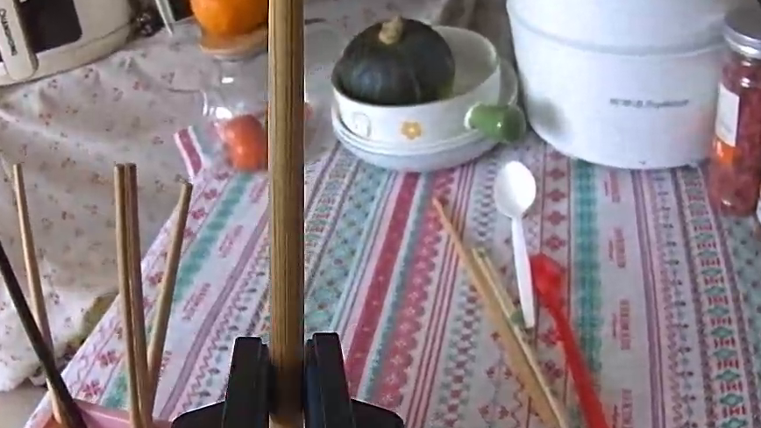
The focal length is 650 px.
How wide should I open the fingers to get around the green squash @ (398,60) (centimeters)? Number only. 10.2
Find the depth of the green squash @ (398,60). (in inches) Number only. 21.1
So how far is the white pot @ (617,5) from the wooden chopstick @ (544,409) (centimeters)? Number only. 27.4
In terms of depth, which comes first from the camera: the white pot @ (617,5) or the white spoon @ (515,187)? white pot
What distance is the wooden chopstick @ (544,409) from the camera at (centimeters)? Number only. 34.0
